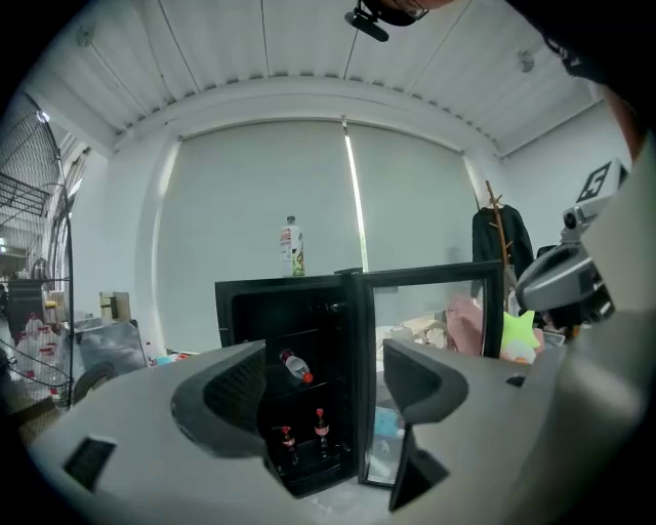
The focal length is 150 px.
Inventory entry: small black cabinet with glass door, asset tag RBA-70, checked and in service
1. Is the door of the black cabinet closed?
no, it's open
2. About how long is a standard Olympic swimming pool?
50 metres
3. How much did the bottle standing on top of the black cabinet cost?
can't tell from the photo
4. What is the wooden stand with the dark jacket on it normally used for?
hanging up clothes
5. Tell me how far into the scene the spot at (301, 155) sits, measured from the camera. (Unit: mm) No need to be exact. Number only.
1174
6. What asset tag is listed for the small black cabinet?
RBA-70
